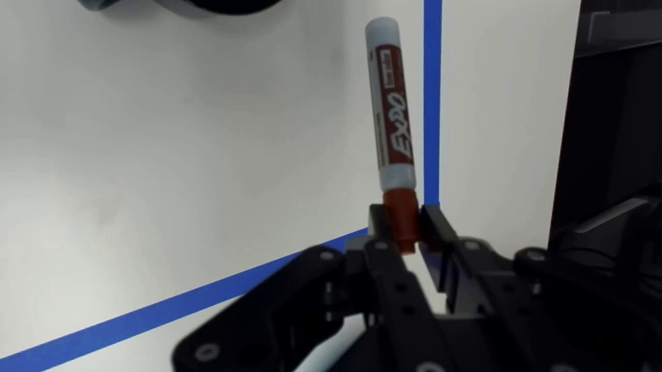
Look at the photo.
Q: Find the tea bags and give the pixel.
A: I can't tell, because I don't see any tea bags.
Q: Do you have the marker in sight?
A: Yep
